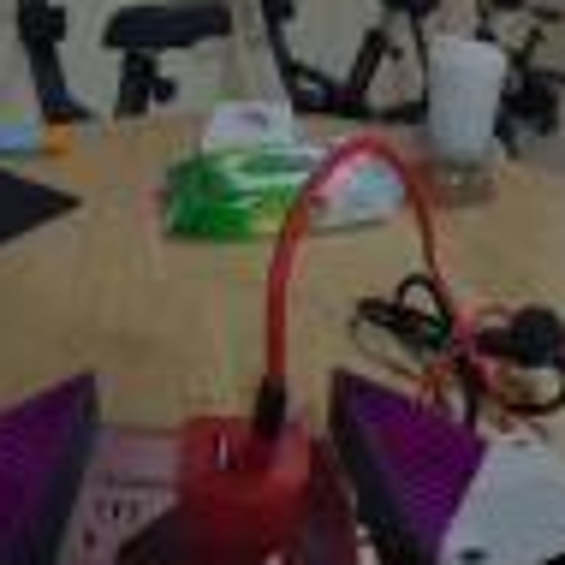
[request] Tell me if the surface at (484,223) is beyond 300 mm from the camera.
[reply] yes
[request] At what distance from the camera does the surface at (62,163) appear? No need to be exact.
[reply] 543 mm
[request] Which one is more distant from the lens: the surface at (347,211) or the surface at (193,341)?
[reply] the surface at (347,211)
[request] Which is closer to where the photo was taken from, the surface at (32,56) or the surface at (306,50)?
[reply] the surface at (32,56)
